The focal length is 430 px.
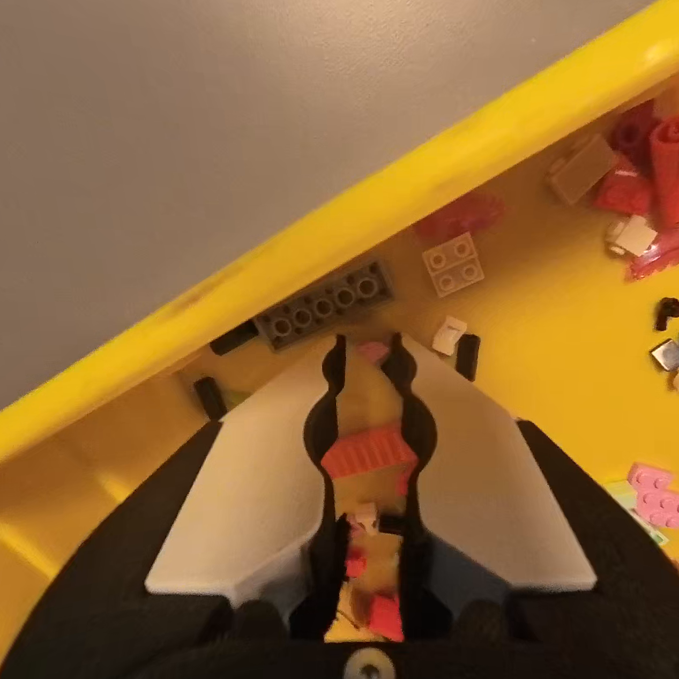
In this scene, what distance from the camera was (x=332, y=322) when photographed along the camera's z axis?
15.0cm

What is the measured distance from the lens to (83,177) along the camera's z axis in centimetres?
15.0

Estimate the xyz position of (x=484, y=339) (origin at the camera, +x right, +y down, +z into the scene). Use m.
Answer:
(0.052, 0.001, 0.150)

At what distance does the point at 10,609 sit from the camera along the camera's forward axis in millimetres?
91

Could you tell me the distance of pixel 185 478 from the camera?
3.21 inches

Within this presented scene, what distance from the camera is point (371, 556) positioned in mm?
188

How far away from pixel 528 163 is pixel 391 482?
0.409 ft

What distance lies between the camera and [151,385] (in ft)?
0.49

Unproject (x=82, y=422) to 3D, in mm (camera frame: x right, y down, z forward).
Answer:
(-70, 24, 123)

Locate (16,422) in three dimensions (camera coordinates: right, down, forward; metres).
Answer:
(-0.040, 0.011, 0.057)

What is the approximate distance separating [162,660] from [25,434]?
34 millimetres

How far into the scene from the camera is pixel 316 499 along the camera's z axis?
2.95 inches

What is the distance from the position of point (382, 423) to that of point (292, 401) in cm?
7.2

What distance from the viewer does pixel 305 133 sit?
138 mm

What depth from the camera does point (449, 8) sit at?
0.408ft

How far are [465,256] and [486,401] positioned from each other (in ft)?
0.19
